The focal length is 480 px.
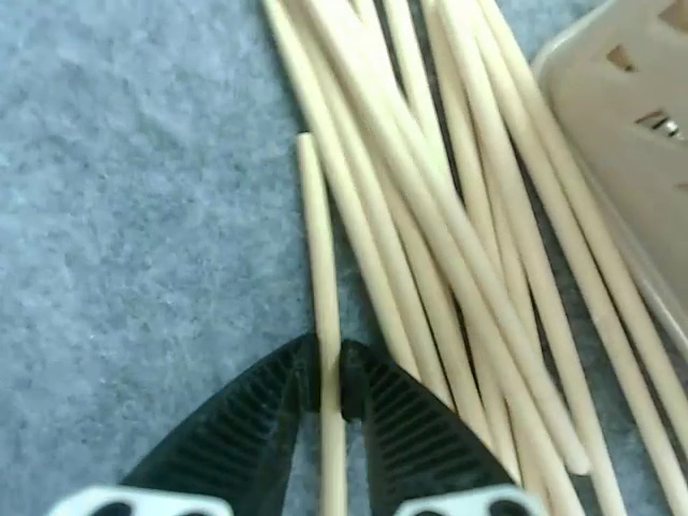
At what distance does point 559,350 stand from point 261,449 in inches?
3.01

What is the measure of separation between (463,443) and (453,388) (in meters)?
0.032

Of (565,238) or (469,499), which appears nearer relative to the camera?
(469,499)

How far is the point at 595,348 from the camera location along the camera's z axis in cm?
12.8

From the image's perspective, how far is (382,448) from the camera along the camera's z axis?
89 millimetres

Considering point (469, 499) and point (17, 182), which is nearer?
point (469, 499)

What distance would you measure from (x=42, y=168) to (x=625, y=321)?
149mm

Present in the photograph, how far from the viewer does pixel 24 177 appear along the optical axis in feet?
0.374

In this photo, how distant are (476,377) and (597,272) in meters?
0.041

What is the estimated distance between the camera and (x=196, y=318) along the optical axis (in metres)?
0.118

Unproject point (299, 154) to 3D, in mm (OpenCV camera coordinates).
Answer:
(-14, -26, 119)

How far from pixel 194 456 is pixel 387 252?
2.39 inches

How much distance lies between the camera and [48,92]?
11.5cm

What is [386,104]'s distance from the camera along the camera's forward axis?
0.117 metres

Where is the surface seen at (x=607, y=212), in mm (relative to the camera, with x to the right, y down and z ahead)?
(63, -12, 122)

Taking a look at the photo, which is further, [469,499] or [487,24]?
[487,24]

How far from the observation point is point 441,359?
0.399 ft

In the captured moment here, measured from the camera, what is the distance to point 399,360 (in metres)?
0.119

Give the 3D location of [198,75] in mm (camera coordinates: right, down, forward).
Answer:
(-39, -45, 119)

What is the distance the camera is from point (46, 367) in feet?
0.371

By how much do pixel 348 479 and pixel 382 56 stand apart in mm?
106
